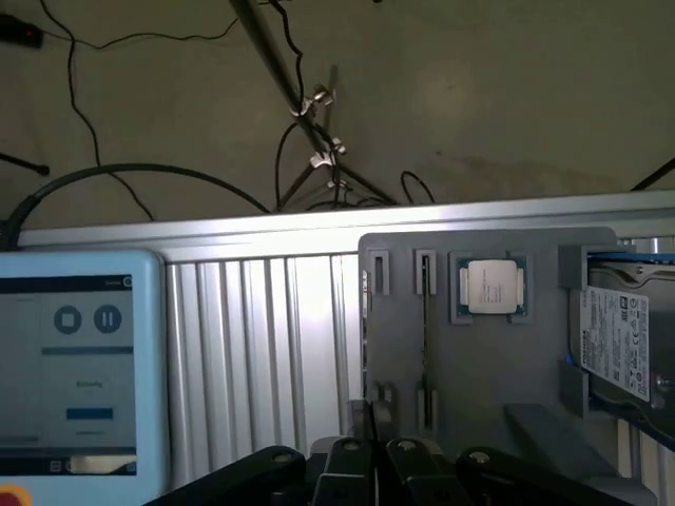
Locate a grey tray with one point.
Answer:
[486, 380]

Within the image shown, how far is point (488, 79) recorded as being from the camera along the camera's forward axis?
118.2 centimetres

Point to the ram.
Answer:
(424, 337)

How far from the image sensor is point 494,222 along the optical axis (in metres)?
0.348

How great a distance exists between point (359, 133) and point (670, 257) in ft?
3.416

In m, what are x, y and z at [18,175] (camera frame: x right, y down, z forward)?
(-0.986, -0.255, 1.271)

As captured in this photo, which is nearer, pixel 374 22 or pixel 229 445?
pixel 229 445

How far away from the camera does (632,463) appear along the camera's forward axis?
338mm

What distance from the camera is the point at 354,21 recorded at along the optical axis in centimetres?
120.5

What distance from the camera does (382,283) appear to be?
1.083 feet

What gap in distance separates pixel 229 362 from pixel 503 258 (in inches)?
9.69

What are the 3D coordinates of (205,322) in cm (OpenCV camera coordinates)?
(-11.5, 5.6, 36.2)

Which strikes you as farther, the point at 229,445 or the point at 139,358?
the point at 229,445

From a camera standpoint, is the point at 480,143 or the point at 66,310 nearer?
the point at 66,310

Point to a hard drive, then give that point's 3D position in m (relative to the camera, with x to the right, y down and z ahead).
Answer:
(622, 337), at (0.182, 0.051, 0.261)

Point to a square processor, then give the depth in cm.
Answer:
(490,284), 32.7 cm

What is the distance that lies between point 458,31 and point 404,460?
1.338 meters

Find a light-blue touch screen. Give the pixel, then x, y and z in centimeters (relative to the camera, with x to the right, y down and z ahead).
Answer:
(78,359), at (-21.4, 8.5, 34.0)

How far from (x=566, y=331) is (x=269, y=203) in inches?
38.80

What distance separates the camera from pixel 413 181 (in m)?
1.189

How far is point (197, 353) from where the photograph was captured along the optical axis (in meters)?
0.363

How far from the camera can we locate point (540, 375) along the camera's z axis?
33.8 centimetres
